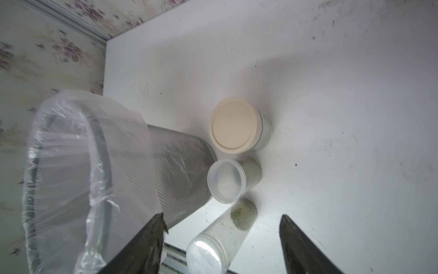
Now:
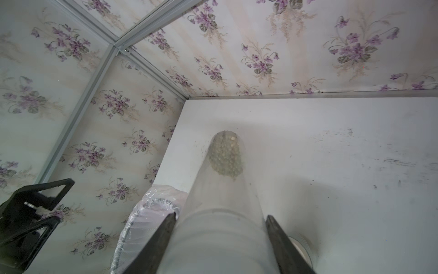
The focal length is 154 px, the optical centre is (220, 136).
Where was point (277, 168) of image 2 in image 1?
[221, 66]
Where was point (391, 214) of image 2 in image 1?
[329, 56]
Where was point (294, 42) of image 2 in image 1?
out of view
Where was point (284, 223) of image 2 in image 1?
[238, 116]
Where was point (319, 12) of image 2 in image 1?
out of view
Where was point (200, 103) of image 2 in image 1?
[124, 37]
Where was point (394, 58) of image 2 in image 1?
out of view
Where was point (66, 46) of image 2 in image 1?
out of view
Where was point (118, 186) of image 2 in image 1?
hidden
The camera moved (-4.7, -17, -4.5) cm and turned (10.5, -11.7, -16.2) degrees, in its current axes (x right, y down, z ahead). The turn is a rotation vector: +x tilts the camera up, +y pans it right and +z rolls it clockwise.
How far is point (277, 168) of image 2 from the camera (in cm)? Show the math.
In image 1: (221, 66)
Lens distortion: small, but non-square pixels can throw off triangulation
Depth by eye ≈ 47.0 cm
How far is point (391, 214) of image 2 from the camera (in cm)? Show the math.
In image 1: (329, 56)
Lens distortion: small, but non-square pixels can throw off triangulation
Depth by eye ≈ 31.3 cm
